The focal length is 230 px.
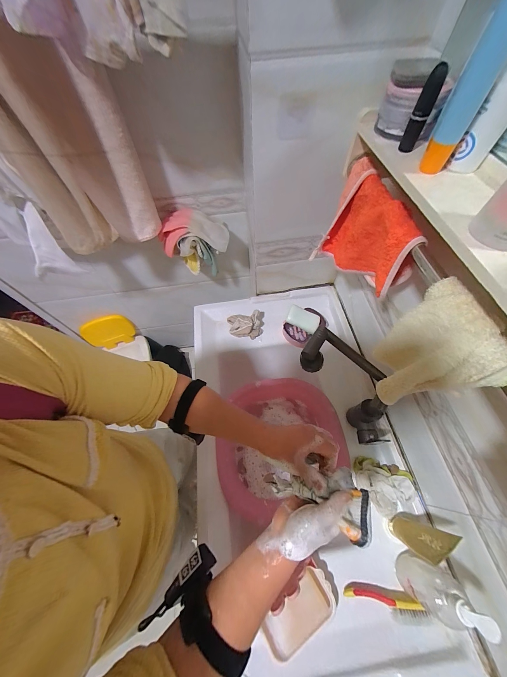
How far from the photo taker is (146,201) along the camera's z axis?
61.1 cm

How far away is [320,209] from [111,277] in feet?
2.731

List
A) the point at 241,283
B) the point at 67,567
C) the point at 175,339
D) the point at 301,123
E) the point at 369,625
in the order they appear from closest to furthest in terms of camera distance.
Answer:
the point at 67,567, the point at 301,123, the point at 369,625, the point at 241,283, the point at 175,339

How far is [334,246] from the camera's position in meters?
0.507

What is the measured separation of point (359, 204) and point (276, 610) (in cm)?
68.6

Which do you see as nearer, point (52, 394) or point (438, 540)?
point (52, 394)

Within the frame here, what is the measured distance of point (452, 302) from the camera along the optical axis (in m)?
0.251

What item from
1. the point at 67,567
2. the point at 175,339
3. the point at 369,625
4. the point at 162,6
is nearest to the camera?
the point at 67,567

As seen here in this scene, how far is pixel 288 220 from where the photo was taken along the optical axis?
59.8 centimetres

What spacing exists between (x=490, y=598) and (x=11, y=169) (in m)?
1.180

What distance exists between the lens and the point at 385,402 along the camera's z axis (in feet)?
1.034

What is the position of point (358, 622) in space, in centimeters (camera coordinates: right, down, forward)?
(19.5, 52.8, 42.1)

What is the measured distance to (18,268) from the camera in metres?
0.793

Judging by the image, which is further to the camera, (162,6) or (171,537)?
(171,537)

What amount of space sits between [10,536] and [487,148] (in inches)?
22.90

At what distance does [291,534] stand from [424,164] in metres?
0.497

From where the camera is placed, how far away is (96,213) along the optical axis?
1.814ft

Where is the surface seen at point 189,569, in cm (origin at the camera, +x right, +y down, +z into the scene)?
(-9.1, 32.7, 32.1)

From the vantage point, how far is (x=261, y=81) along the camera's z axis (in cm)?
32.4

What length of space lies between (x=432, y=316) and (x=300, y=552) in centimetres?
33.3

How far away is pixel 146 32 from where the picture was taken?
1.042 ft

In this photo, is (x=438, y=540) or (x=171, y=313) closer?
(x=438, y=540)

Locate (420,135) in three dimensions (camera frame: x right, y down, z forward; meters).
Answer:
(0.218, -0.265, 0.295)
